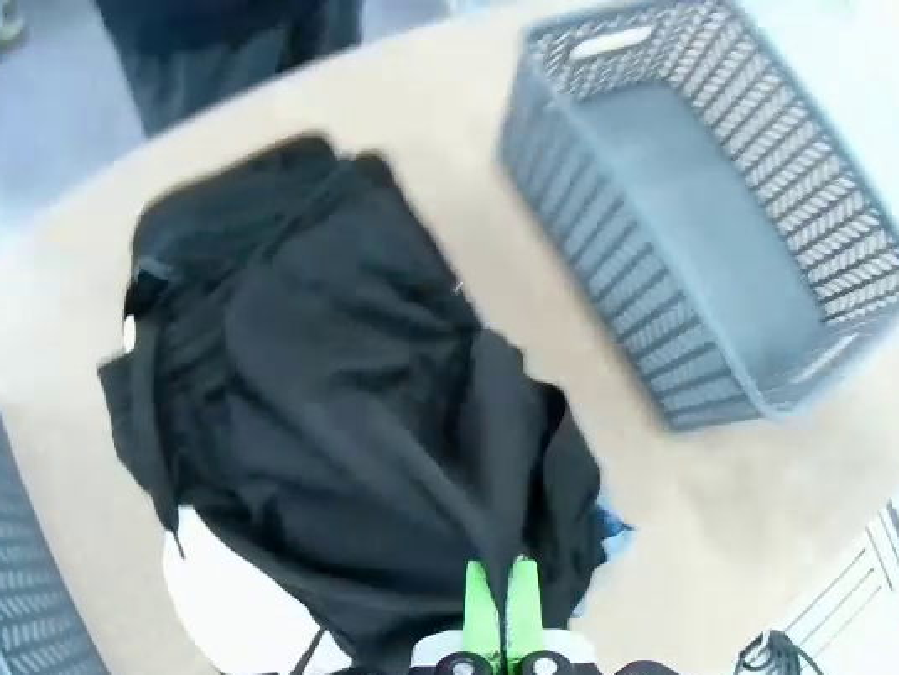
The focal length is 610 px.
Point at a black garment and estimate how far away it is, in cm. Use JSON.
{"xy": [312, 390], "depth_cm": 25.6}
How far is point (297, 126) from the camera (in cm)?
43.3
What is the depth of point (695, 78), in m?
0.477
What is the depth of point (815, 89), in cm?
142.5
